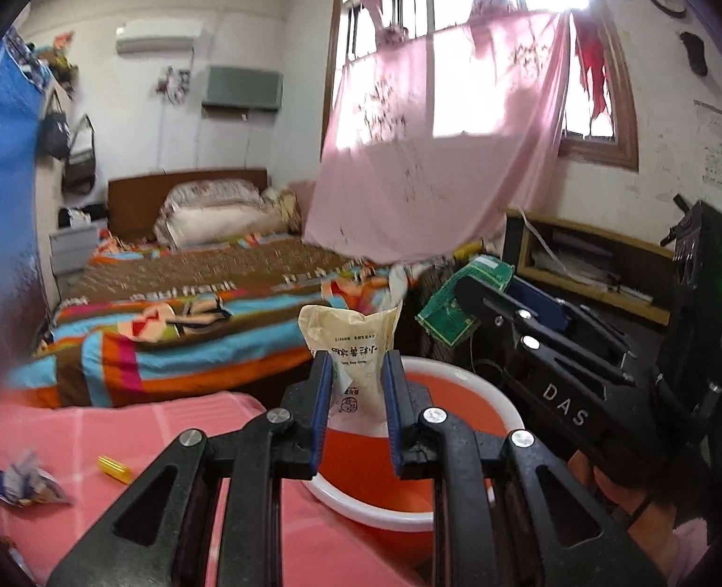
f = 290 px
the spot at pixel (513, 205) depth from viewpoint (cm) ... 86
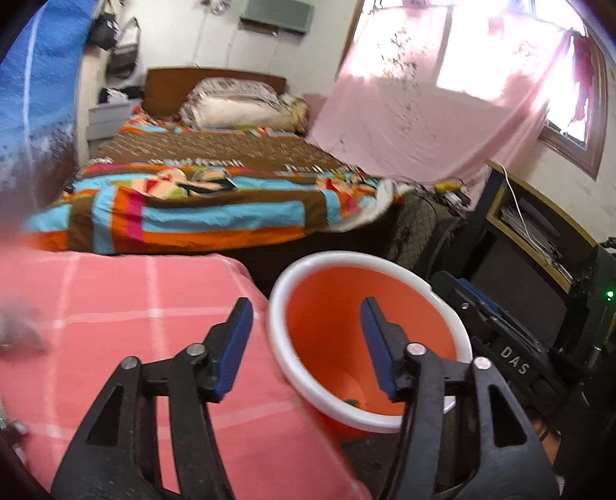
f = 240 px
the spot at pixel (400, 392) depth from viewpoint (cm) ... 6
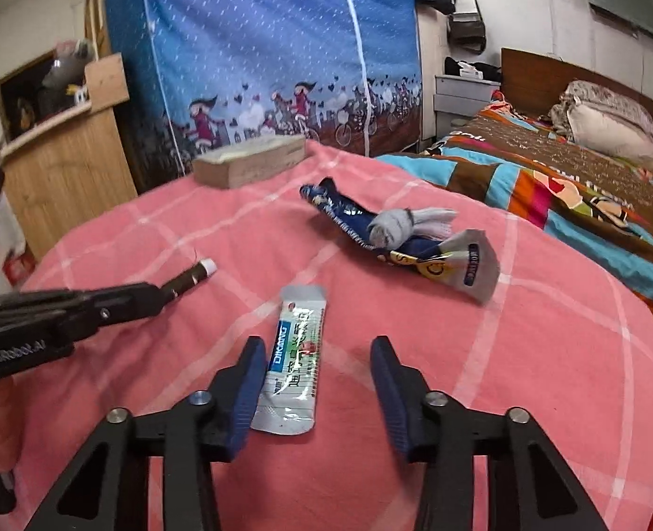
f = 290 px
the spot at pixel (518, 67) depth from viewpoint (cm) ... 140
